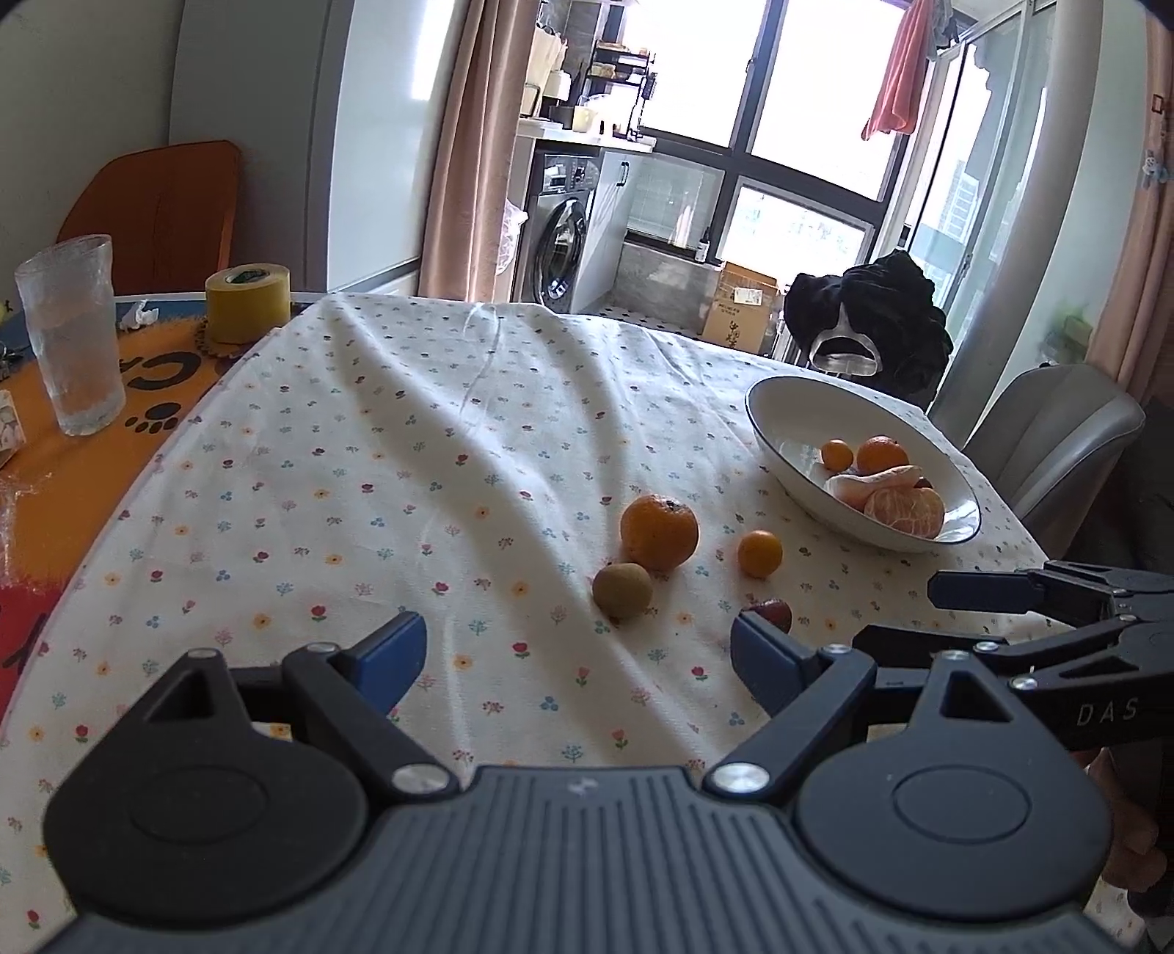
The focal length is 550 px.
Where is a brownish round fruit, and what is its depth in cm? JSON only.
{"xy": [658, 528], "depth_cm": 26.3}
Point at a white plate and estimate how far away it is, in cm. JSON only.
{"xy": [797, 412], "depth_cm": 42.2}
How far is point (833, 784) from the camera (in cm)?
5.4
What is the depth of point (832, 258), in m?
2.46
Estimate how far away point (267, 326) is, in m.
0.39
